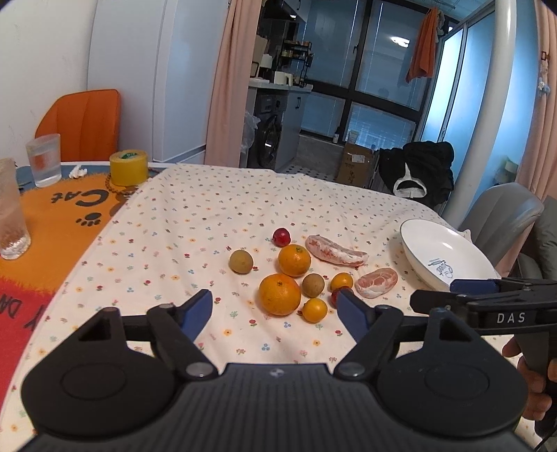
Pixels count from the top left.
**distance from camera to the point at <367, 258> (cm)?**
roughly 34.6 centimetres

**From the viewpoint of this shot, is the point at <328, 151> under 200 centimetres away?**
no

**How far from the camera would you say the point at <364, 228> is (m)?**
roughly 0.442 metres

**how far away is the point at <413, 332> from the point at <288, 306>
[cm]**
roughly 17.1 centimetres

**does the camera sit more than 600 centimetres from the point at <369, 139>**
no

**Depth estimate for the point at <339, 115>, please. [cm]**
roughly 259.7 centimetres

